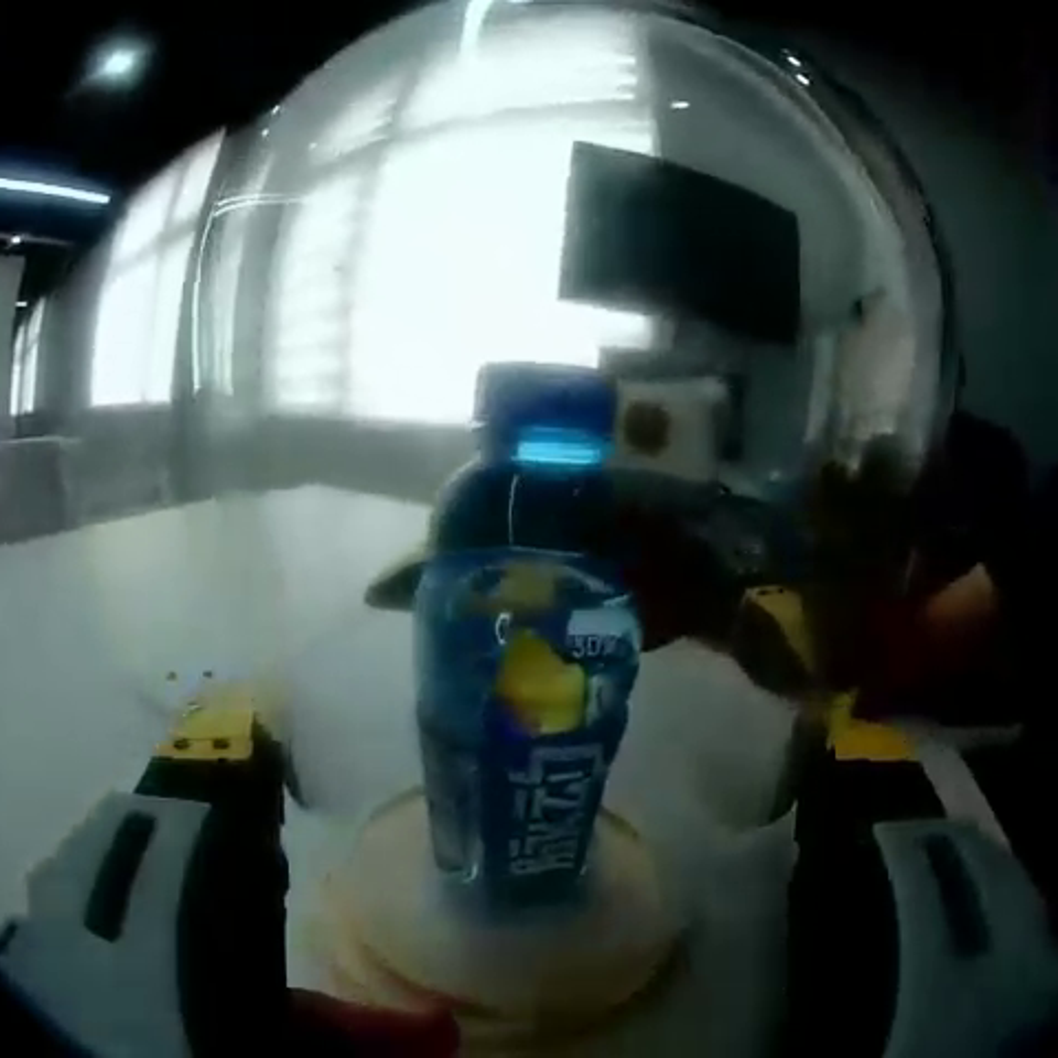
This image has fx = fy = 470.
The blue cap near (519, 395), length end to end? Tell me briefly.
3.5 centimetres or so.
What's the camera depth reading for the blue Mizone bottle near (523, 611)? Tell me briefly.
About 10.9 centimetres from the camera.
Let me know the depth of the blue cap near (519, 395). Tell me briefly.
Somewhere near 11.0 centimetres.
